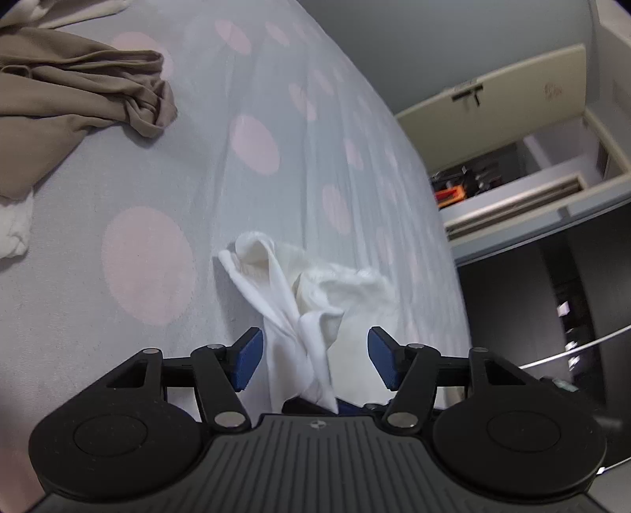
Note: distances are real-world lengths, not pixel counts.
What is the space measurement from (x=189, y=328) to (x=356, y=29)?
1.726 metres

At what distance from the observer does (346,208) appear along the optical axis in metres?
0.334

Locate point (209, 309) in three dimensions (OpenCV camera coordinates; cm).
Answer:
(-6.5, 3.0, 16.5)

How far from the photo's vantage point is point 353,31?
4.049 ft

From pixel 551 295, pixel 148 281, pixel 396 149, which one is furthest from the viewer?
pixel 551 295

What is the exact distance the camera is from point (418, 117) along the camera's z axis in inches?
66.71

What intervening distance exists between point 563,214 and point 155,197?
2.166 m

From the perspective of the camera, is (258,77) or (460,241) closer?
(258,77)

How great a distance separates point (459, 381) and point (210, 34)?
0.348m

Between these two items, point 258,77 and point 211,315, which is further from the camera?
point 258,77

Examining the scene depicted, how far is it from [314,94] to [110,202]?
1.152 feet

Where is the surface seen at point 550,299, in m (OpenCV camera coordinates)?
(1.474, 0.245, 1.374)

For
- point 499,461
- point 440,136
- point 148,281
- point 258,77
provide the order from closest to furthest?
point 499,461, point 148,281, point 258,77, point 440,136

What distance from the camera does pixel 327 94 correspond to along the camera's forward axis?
0.434 metres

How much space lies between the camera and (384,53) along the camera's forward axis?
1.352 metres

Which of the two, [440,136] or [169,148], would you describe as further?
[440,136]

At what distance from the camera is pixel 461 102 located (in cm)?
155.2

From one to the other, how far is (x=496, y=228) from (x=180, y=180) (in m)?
2.087

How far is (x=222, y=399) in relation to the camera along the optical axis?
6.4cm

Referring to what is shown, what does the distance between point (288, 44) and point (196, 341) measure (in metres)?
0.460

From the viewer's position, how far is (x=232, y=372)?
0.287 feet

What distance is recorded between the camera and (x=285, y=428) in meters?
0.055

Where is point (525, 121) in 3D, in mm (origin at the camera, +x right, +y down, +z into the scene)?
(1594, -1057, 1592)
